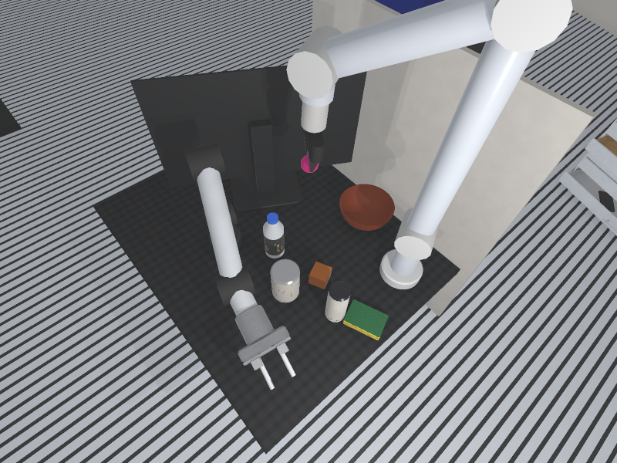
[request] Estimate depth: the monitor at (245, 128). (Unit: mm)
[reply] Maybe 1041 millimetres.
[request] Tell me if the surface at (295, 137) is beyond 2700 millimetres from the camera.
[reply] No
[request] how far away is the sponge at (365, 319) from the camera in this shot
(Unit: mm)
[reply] Around 973 millimetres.
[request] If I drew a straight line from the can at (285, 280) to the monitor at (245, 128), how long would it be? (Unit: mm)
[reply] approx 430 millimetres
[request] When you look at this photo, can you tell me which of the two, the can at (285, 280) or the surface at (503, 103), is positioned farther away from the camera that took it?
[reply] The can at (285, 280) is further away.
